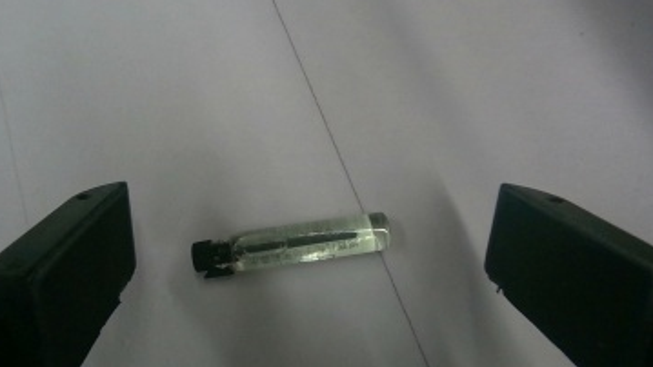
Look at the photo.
Q: Longest side of the vial — how long?
a: 5.2 centimeters
b: 3.5 centimeters
A: a
